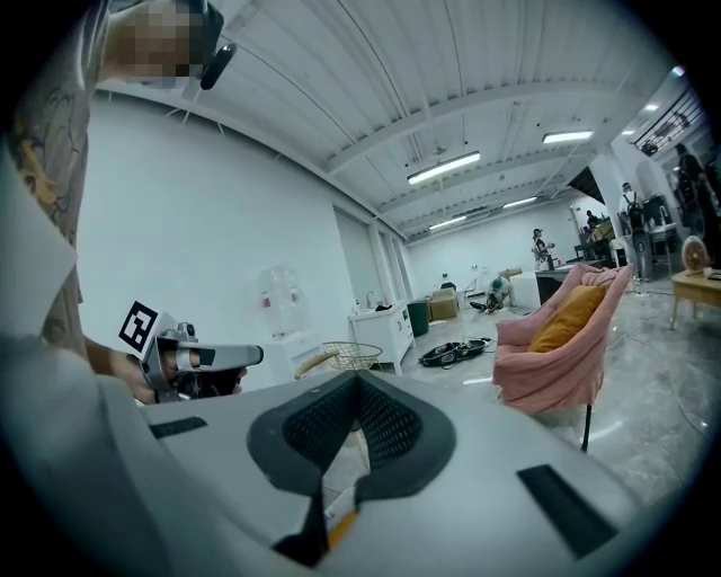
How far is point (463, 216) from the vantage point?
4.79 meters

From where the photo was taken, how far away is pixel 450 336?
8.720 ft

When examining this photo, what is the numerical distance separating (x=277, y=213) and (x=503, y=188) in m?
5.79

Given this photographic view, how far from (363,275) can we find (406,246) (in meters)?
3.45

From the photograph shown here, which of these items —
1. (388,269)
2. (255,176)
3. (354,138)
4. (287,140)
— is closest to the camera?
(255,176)

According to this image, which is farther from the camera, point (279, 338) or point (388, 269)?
point (388, 269)

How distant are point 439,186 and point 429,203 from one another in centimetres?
112.3

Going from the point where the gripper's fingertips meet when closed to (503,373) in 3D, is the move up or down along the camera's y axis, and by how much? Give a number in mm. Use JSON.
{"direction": "down", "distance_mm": 335}

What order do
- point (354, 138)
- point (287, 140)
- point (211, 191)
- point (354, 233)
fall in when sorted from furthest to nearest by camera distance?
point (354, 233) → point (354, 138) → point (287, 140) → point (211, 191)

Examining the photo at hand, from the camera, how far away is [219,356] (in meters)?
0.15

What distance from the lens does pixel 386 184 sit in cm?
309.1

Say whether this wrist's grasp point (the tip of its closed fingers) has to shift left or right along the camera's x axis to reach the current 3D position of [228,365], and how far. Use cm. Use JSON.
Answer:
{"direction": "left", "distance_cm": 13.7}

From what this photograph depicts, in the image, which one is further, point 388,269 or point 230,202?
point 388,269

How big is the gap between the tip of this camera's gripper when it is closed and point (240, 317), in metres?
1.22

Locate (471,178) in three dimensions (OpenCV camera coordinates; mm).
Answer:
(2406, -2282, 2878)

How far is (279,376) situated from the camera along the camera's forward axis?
1009 millimetres

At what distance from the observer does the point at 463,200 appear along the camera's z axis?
13.899 feet

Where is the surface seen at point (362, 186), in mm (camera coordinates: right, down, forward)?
(77, -1911, 3004)

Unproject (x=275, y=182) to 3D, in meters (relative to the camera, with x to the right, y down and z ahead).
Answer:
(-0.893, -1.124, 1.571)

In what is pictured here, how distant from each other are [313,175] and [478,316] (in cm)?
414.9

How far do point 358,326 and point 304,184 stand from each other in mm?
1976

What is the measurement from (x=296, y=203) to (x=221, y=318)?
1474 mm

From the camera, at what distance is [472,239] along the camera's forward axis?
4.95 meters

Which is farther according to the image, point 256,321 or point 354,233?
point 354,233

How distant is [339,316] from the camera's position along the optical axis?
1956 mm

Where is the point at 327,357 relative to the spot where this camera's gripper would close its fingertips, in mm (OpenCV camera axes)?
(-205, 440, 1001)

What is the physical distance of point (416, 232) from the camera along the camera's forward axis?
18.654ft
